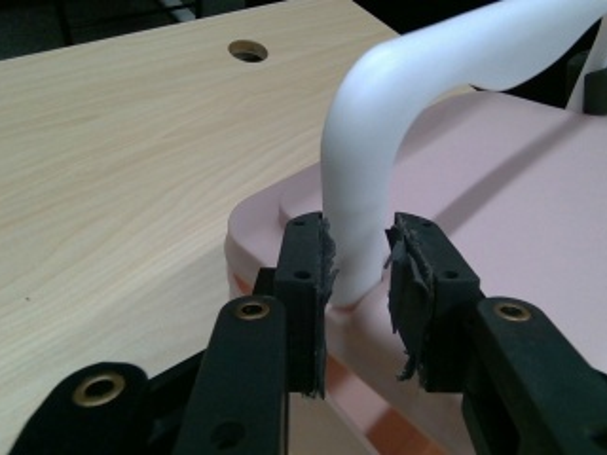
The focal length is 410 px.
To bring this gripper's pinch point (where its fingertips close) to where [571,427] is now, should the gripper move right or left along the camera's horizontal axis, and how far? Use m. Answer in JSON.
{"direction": "right", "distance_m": 0.017}

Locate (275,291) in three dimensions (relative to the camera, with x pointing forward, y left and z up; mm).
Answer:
(78, 5, -12)

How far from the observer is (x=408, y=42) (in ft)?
0.26

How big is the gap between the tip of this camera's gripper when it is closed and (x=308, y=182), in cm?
9.1

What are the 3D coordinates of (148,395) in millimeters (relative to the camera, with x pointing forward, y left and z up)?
(62, 23, -25)

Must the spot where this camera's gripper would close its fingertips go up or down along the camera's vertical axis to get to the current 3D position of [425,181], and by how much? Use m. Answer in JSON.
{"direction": "up", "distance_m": 0.028}

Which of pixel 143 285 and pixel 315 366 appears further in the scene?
pixel 143 285

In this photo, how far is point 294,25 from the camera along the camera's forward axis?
0.58 meters

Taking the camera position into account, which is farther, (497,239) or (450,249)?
(497,239)

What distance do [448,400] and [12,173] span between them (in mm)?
384

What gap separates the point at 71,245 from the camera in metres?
0.32

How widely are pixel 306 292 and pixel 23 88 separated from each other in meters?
0.45

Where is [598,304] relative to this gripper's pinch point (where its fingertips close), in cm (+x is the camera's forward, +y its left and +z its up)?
(0.6, -7.3, -1.6)

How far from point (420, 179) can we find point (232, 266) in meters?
0.09

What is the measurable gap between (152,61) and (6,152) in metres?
0.18

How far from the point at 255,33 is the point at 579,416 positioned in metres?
0.58

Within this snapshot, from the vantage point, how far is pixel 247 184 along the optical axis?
15.36 inches

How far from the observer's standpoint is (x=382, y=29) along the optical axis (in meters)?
0.63

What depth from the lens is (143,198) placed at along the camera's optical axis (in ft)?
1.18

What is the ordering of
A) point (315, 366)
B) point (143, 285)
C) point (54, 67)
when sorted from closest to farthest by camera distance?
point (315, 366), point (143, 285), point (54, 67)

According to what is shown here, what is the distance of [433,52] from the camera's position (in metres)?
0.08

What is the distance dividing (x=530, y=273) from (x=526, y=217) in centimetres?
3.8

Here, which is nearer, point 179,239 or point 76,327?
point 76,327

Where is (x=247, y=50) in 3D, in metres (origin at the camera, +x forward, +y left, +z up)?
(0.541, 0.073, 0.232)

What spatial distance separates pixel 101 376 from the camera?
0.204 feet

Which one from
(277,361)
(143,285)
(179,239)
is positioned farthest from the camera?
(179,239)

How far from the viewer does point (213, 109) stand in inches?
17.43
